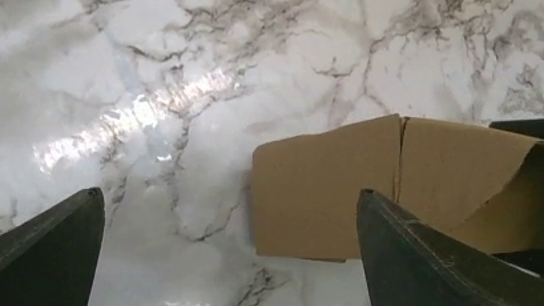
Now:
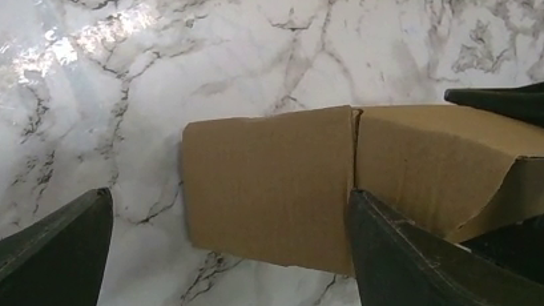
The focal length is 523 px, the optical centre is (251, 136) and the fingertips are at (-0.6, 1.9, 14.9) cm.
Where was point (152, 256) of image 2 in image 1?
[206, 271]
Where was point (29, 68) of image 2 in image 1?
[108, 109]
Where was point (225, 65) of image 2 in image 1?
[273, 107]
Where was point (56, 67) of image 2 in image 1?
[129, 108]
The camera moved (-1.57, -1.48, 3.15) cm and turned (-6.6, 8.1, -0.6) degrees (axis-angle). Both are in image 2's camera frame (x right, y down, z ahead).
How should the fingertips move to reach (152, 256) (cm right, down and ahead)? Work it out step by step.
Same point in image 1: (206, 271)
Lens distortion: small
With the camera's turn undone = (206, 271) rotated by (6.6, -8.1, 0.6) degrees = (131, 210)
Disparity in y = 210 - 256 = -46 px
Pixels from centre = 210 - 136 = 74 px
Depth = (focal length × move down - pixels from centre × move ahead) / disparity = (523 × (-1.48) - 74 × 3.15) / (-46) = (-774.04 - 233.1) / (-46) = -1007.14 / (-46) = 21.9 cm
Right of the camera = (x - centre x) × depth / focal length = (152 - 251) × 21.9 / 523 = -4.1 cm
Down from the camera = (y - centre y) × depth / focal length = (256 - 136) × 21.9 / 523 = 5.0 cm
From the fingertips = (right, down, depth) - fingertips = (-4.1, 5.0, 21.9) - (-0.6, 1.9, 14.9) = (-3.5, 3.1, 7.0) cm
Between the fingers? no
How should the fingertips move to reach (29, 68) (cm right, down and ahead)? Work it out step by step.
Same point in image 1: (108, 109)
Lens distortion: small
With the camera's turn undone = (108, 109) rotated by (6.6, -8.1, 0.6) degrees = (23, 43)
Disparity in y = 43 - 68 = -25 px
Pixels from centre = 43 - 136 = -93 px
Depth = (focal length × move down - pixels from centre × move ahead) / disparity = (523 × (-1.48) - (-93) × 3.15) / (-25) = (-774.04 - (-292.95)) / (-25) = -481.09 / (-25) = 19.2 cm
Right of the camera = (x - centre x) × depth / focal length = (29 - 251) × 19.2 / 523 = -8.1 cm
Down from the camera = (y - centre y) × depth / focal length = (68 - 136) × 19.2 / 523 = -2.5 cm
From the fingertips = (right, down, depth) - fingertips = (-8.1, -2.5, 19.2) - (-0.6, 1.9, 14.9) = (-7.5, -4.4, 4.3) cm
Between the fingers? no
